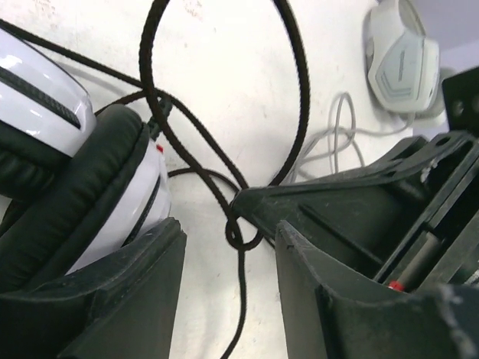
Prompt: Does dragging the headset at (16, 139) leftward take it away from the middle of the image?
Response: Yes

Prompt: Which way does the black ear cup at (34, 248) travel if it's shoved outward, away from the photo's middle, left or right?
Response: Left

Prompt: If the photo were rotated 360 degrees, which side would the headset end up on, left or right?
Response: Left

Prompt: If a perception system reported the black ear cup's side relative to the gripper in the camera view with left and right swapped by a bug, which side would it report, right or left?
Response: Right

